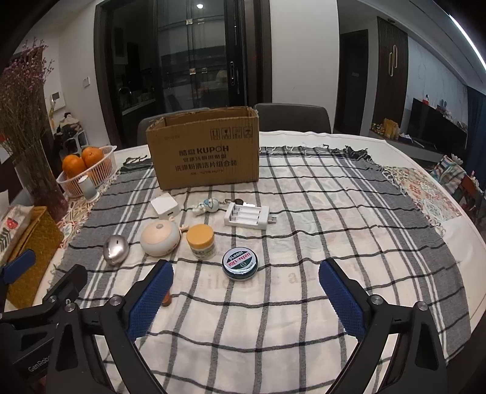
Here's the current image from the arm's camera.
**Question:** Compare the depth of the white charger cube located at x=166, y=207 and the round cream gadget located at x=161, y=237. Which is farther? Use a full sentence.
**Answer:** Seen from the camera, of the white charger cube located at x=166, y=207 and the round cream gadget located at x=161, y=237 the further one is the white charger cube.

**Question:** Does the width of the yellow-lidded jar located at x=200, y=237 exceed 60 mm?
**Answer:** nope

**Question:** Jaw opening for the round tin located at x=240, y=262? Use a full sentence.
**Answer:** The real width of the round tin located at x=240, y=262 is roughly 48 mm.

